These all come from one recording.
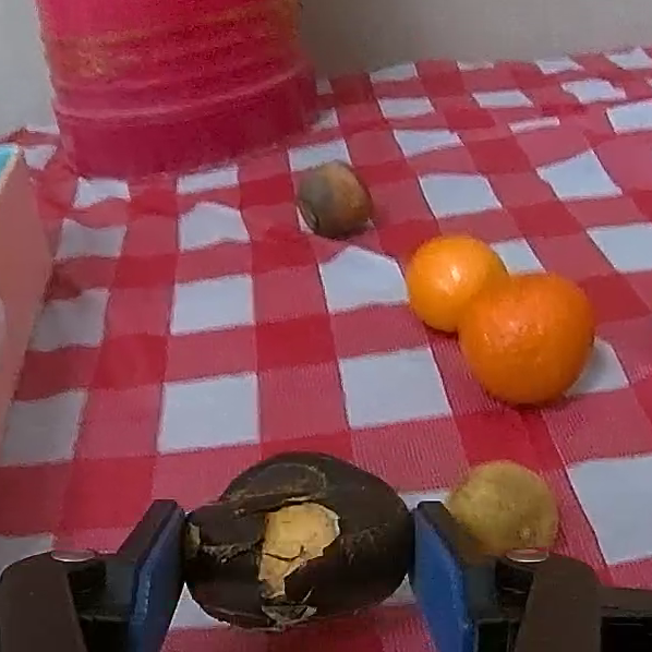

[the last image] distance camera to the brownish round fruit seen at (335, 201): 32 centimetres
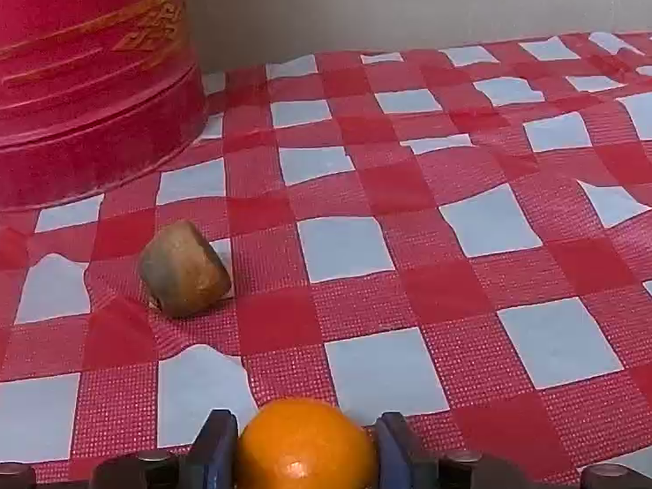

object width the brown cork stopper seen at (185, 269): 3 centimetres
